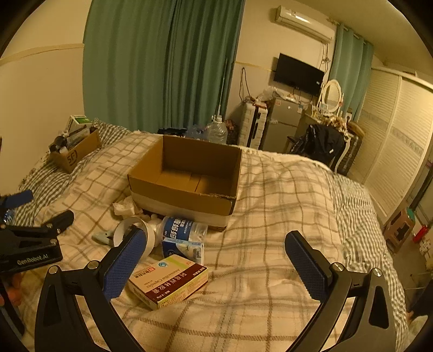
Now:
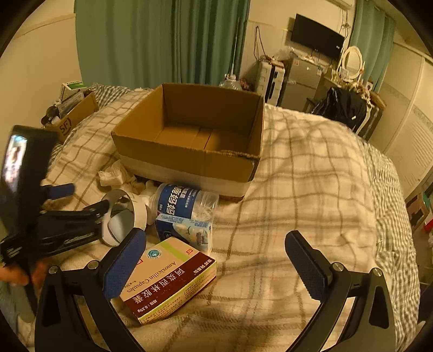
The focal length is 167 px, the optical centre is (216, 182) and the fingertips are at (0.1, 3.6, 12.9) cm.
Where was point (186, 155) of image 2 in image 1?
[186, 197]
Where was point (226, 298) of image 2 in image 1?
[216, 291]
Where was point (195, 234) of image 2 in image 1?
[192, 250]
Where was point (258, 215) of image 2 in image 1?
[237, 240]
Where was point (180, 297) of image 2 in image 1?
[184, 290]
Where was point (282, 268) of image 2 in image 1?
[255, 272]
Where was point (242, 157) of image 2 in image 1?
[224, 198]
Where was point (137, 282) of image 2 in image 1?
[153, 281]
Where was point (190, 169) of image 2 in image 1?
[186, 206]
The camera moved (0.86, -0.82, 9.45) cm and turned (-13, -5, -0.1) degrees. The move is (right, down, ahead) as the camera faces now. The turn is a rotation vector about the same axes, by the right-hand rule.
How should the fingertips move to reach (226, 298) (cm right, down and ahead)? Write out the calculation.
In image 1: (216, 291)
Lens distortion: large, but it has little effect on this depth
Without the rotation = (216, 291) rotated by (13, 5, 0.1) degrees = (230, 243)
Disparity in y = 243 - 298 = -55 px
Pixels from centre = 243 - 182 = 61 px
Depth = (focal length * move down - pixels from centre * move ahead) / disparity = (167 * (-0.82) - 61 * 9.45) / (-55) = (-136.94 - 576.45) / (-55) = -713.39 / (-55) = 13.0 cm
Right of the camera ≈ 1.0 cm
Down from the camera ≈ 10.9 cm
From the fingertips = (right, down, depth) - fingertips = (1.0, 10.9, 13.0) - (0.1, 3.6, 12.9) = (0.9, 7.3, 0.1) cm
If I closed now, would that point be between the fingertips? no
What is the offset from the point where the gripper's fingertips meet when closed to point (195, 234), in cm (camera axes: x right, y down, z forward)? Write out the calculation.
In image 1: (192, 250)
Lens distortion: too large to triangulate
Depth ≈ 18.3 cm
Right of the camera ≈ -2.4 cm
Down from the camera ≈ 6.0 cm
From the fingertips = (right, down, depth) - fingertips = (-2.4, 6.0, 18.3) - (0.1, 3.6, 12.9) = (-2.5, 2.4, 5.4) cm
If I closed now, would that point be between the fingertips? no
